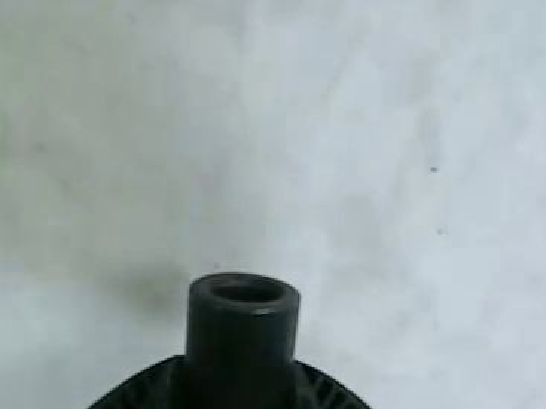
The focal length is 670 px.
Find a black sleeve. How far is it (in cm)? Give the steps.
Location: (241, 371)
Edge pixels: (182, 385), (296, 385)
Apparent span = 296 - 182 = 114 px
Real span ≈ 2.1 cm
Distance from the camera = focal length · real span / apparent span = 670 · 2.1 / 114 = 12.3 cm
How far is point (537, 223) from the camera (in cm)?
13.8
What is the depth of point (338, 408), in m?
0.116
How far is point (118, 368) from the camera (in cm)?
14.8
